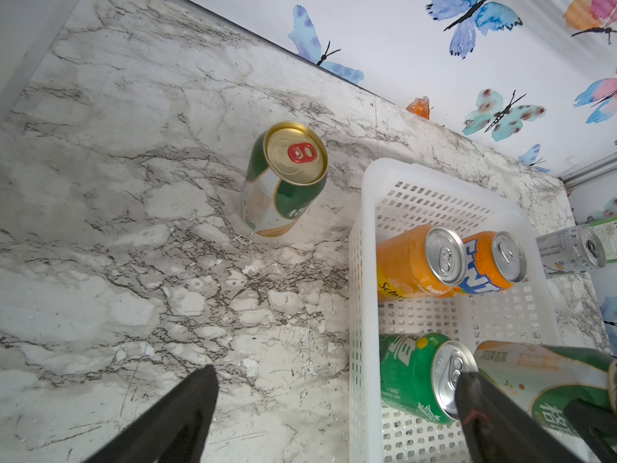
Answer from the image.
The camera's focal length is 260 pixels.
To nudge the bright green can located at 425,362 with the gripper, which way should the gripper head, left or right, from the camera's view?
right
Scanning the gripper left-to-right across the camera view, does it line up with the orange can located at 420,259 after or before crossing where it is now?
after
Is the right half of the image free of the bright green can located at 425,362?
no
